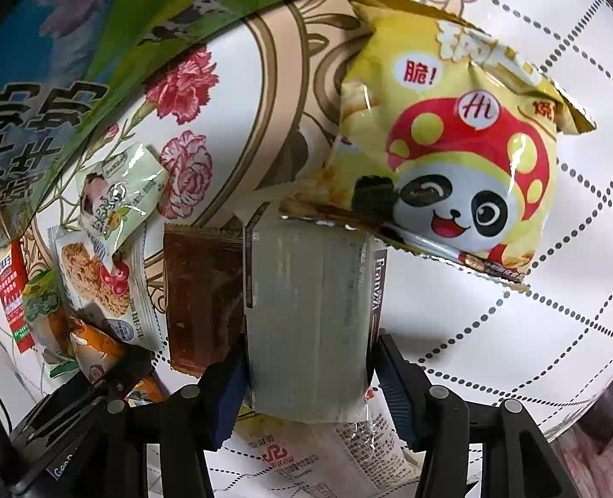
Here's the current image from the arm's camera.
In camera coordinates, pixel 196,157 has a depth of 0.107 m.
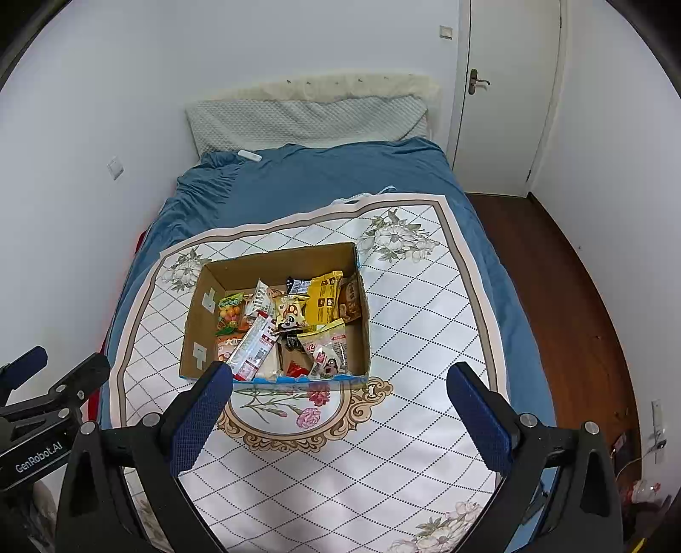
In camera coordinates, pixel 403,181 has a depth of 1.201 m.
